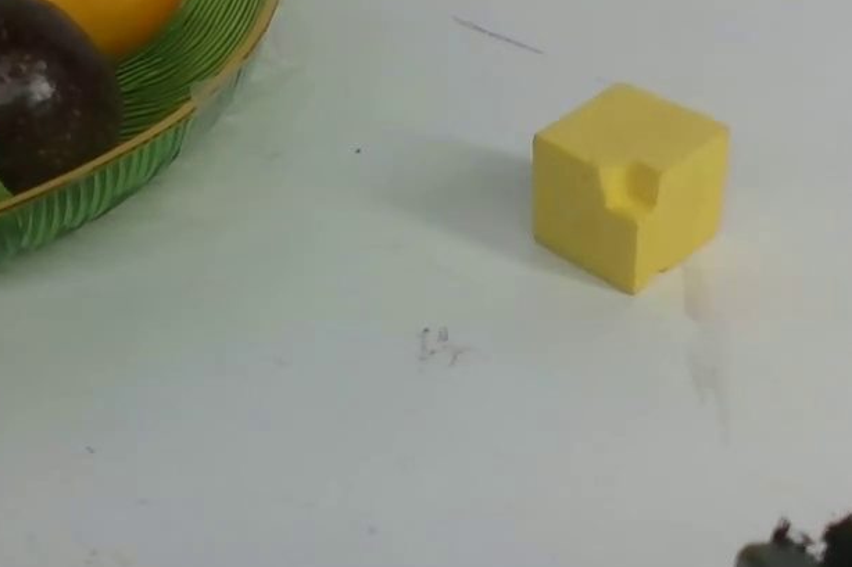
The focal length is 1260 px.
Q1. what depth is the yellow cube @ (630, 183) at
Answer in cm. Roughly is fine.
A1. 31 cm

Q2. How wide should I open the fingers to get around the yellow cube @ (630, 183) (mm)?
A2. 52 mm

